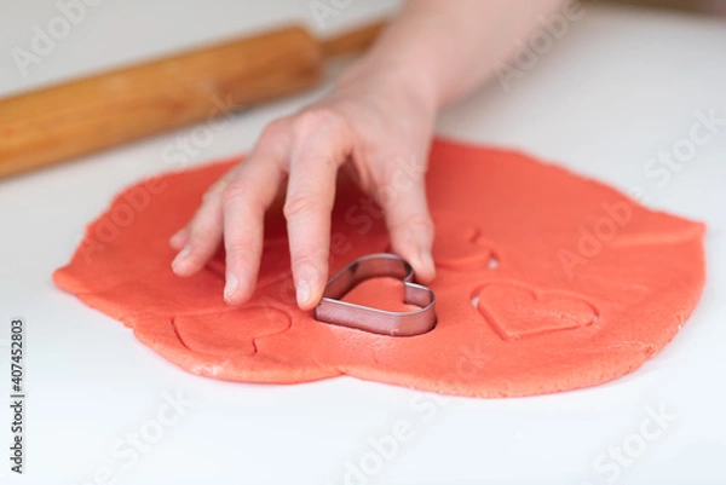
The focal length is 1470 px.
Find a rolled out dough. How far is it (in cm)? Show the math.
Position in the image: (490, 286)
Edges: (59, 286), (703, 281)
Apparent size = √((703 - 59)² + (286 - 281)²) = 644 px
True size ≈ 27.9 cm
Distance = focal length × true size / apparent size = 1470 × 27.9 / 644 = 63.7 cm
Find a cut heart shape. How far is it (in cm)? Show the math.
Position in the image: (531, 310)
Edges: (476, 305), (597, 316)
Apparent size = √((597 - 476)² + (316 - 305)²) = 121 px
True size ≈ 5.1 cm
Distance = focal length × true size / apparent size = 1470 × 5.1 / 121 = 62.0 cm
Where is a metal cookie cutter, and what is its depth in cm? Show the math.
Position in the image: (375, 315)
Edges: (323, 293), (434, 306)
Apparent size = √((434 - 323)² + (306 - 293)²) = 112 px
True size ≈ 4.6 cm
Distance = focal length × true size / apparent size = 1470 × 4.6 / 112 = 60.4 cm
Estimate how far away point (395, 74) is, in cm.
71.5
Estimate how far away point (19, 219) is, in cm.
70.4
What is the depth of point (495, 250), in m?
0.661
